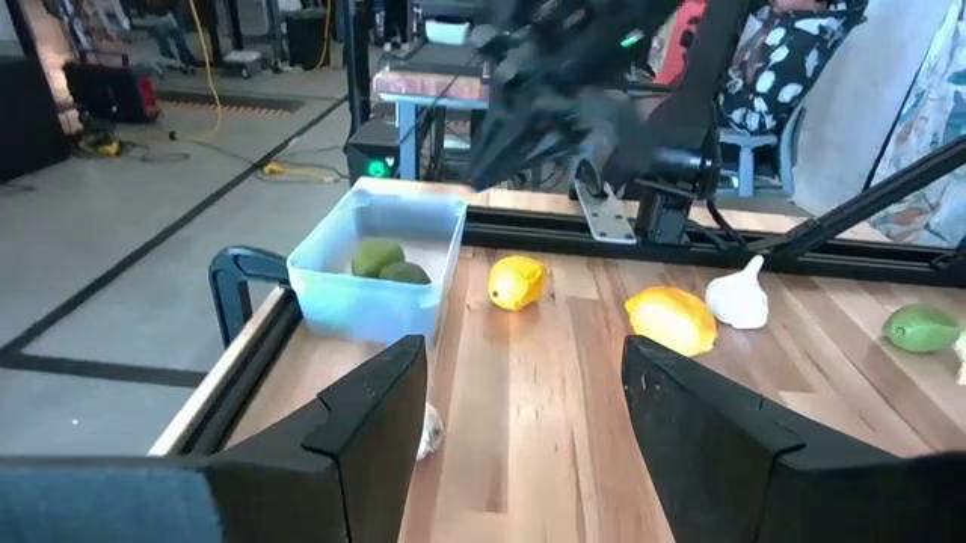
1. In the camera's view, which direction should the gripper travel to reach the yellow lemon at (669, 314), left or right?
Right
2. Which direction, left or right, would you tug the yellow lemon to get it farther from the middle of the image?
Right
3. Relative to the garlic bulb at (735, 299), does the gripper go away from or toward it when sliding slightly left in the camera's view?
Away from
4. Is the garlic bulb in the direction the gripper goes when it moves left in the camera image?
No
